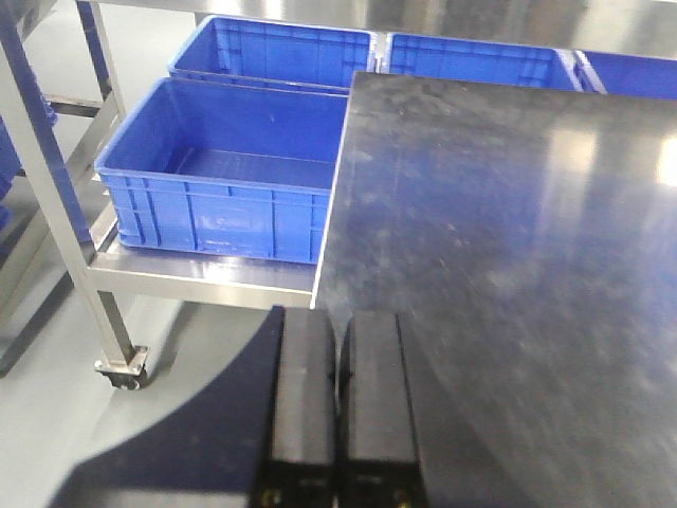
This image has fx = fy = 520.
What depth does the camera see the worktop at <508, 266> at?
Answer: 14.5 inches.
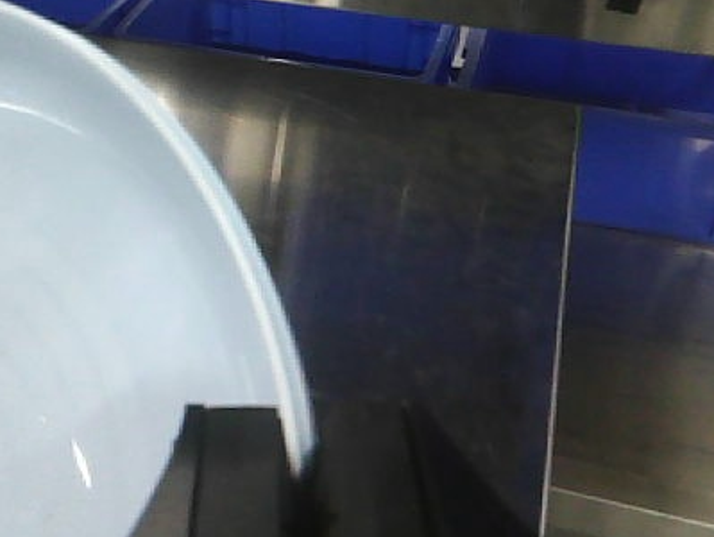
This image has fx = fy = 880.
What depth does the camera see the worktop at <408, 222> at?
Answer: 18.6 inches.
